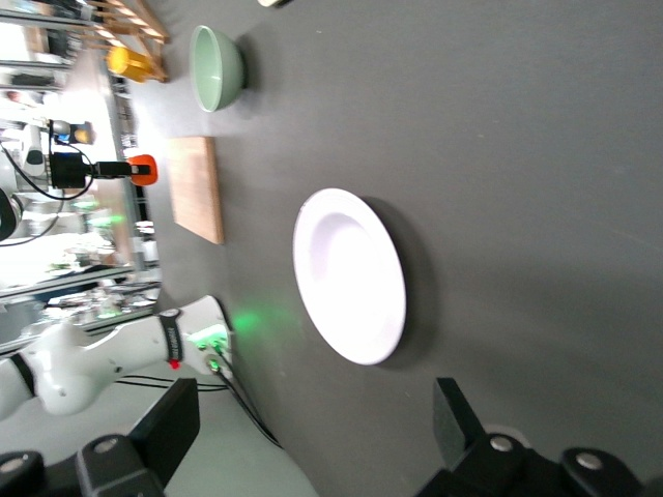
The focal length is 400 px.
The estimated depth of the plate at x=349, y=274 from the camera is 52.1 centimeters.
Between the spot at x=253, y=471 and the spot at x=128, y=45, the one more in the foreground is the spot at x=253, y=471.
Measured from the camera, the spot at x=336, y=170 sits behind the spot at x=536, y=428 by 16.7 centimeters.
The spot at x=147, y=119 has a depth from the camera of 126.3 centimeters.
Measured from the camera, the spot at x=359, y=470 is 60.9 centimeters away.
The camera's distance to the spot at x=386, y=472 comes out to 55.2 centimeters.
